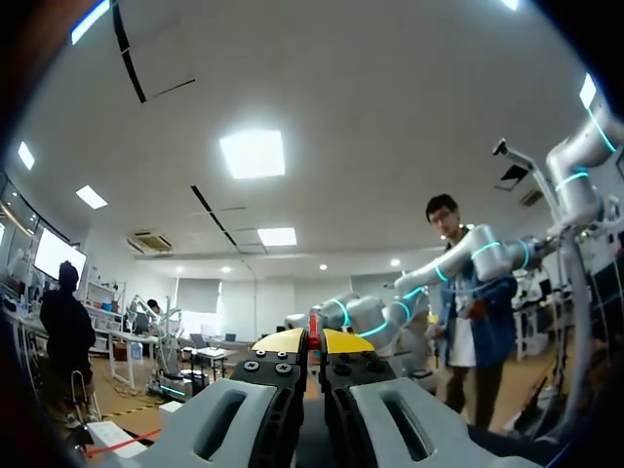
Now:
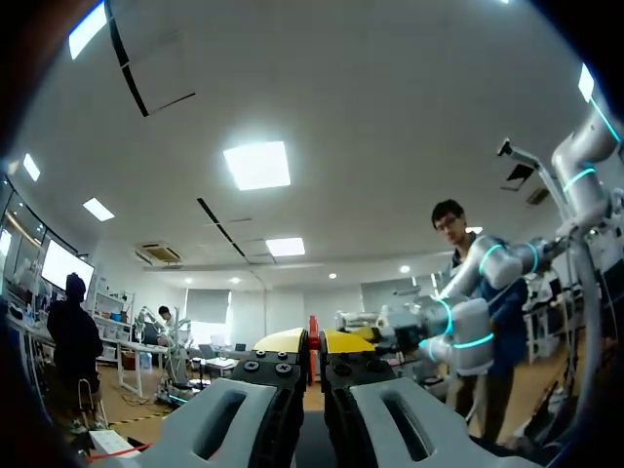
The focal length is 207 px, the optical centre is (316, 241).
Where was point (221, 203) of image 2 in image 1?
[215, 191]
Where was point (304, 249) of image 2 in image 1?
[296, 239]
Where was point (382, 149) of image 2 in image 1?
[378, 143]
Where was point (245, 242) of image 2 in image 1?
[237, 231]
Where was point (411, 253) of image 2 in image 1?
[403, 247]
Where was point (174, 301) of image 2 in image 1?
[165, 290]
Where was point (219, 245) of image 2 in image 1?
[211, 233]
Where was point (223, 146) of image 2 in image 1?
[220, 134]
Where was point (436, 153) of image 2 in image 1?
[432, 149]
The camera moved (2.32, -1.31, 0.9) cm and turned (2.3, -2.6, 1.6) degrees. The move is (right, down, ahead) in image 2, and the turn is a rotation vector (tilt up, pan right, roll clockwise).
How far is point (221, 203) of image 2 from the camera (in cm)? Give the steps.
Match in image 1: (215, 191)
Lens distortion: too large to triangulate
Depth ≈ 232.8 cm
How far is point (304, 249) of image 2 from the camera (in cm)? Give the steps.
Match in image 1: (296, 239)
Lens distortion: small
Corrected for the turn = (296, 239) rotated by (-2.3, 2.6, -1.6) degrees = (306, 248)
Parallax in x = 306 - 304 = 2 px, too small to triangulate
Depth ≈ 361.8 cm
